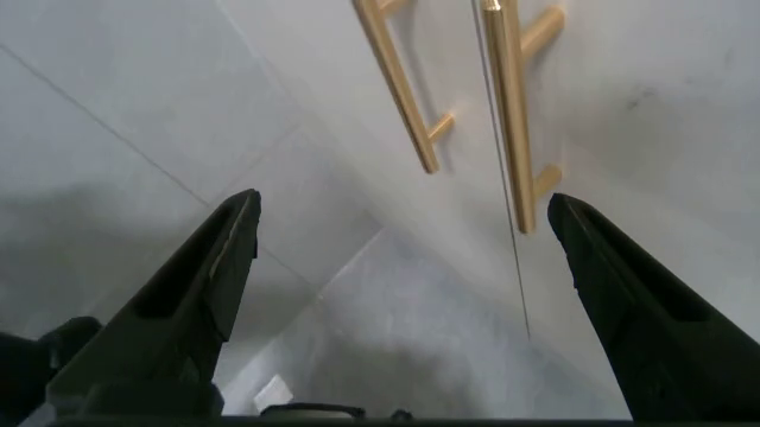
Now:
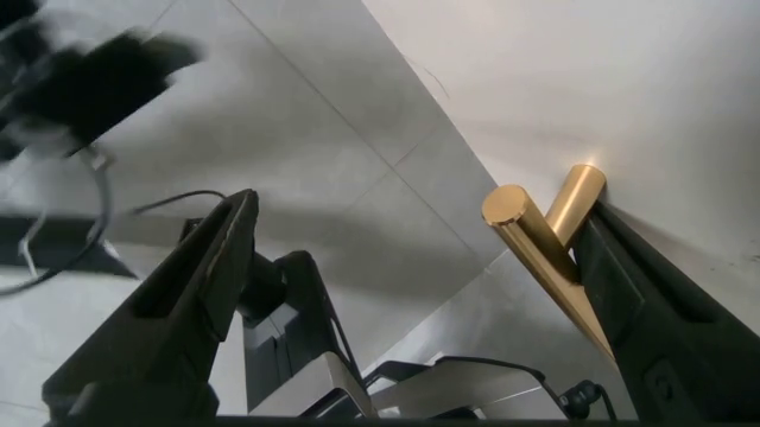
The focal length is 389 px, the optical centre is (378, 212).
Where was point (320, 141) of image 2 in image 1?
[106, 186]
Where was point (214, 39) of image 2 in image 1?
out of view
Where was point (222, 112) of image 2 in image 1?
out of view
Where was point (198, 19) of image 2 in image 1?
out of view
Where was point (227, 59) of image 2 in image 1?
out of view
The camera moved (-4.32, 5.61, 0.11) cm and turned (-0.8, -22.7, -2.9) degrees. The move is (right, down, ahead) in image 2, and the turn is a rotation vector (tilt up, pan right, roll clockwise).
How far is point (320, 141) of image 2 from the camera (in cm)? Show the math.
In image 1: (106, 186)
Lens distortion: small
Without the rotation = (106, 186) rotated by (0.8, 22.7, 2.9) degrees = (295, 177)
Disparity in y = 177 - 141 = 36 px
Pixels from centre = 177 - 212 = -35 px
Depth = (focal length * move down - pixels from centre * move ahead) / disparity = (389 * 5.61 - (-35) * 0.11) / 36 = (2182.29 - (-3.85)) / 36 = 2186.14 / 36 = 60.7 cm
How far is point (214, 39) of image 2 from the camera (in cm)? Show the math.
In image 1: out of view, so can't triangulate
Estimated depth: about 51.0 cm
